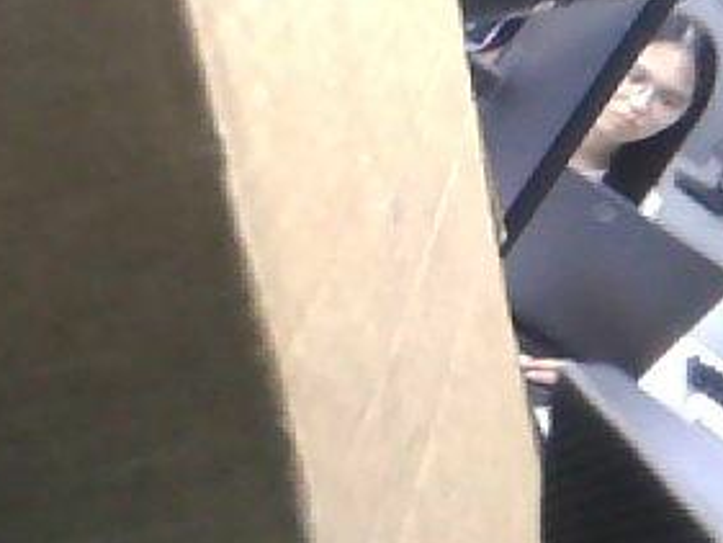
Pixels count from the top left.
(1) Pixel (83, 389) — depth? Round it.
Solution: 4 inches
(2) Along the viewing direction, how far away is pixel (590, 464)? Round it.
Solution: 4 inches
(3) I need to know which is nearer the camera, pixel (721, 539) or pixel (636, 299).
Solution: Pixel (721, 539)
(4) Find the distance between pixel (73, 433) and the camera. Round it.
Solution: 5 inches
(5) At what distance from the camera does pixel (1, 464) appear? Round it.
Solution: 5 inches
